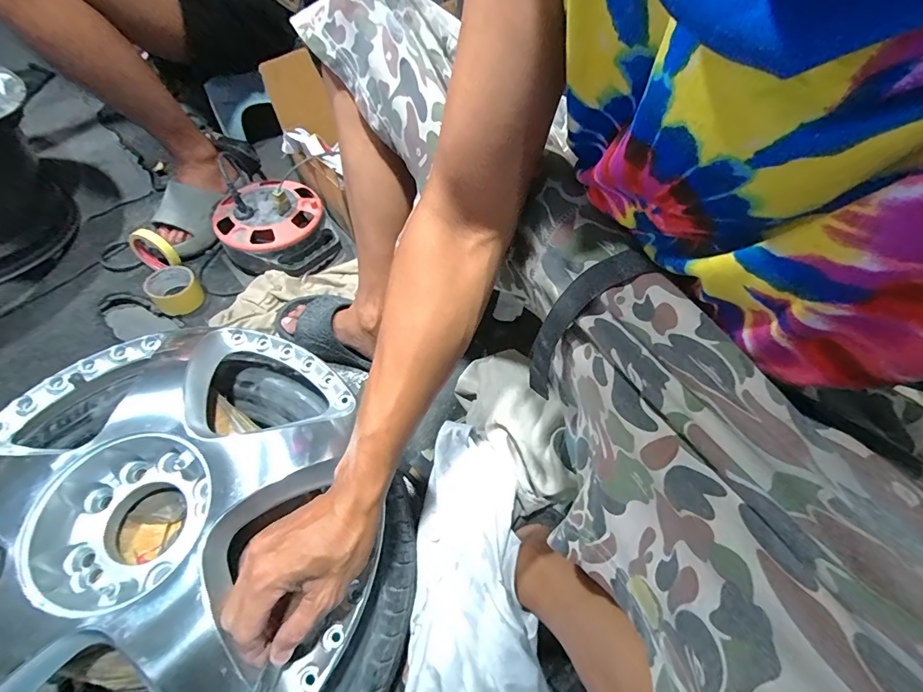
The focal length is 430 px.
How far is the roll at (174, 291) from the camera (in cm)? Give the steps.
Opposite edges: (159, 269), (188, 314)
Physical span ≈ 10.2 cm
Span in pixels = √((188 - 159)² + (314 - 269)²) = 54 px
Distance from the camera = focal length · physical span / span in pixels = 430 · 10.2 / 54 = 81.2 cm
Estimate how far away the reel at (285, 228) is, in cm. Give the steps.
Opposite edges: (214, 233), (337, 233)
Physical span ≈ 24.3 cm
Span in pixels = 337 - 214 = 123 px
Distance from the camera = focal length · physical span / span in pixels = 430 · 24.3 / 123 = 85.0 cm
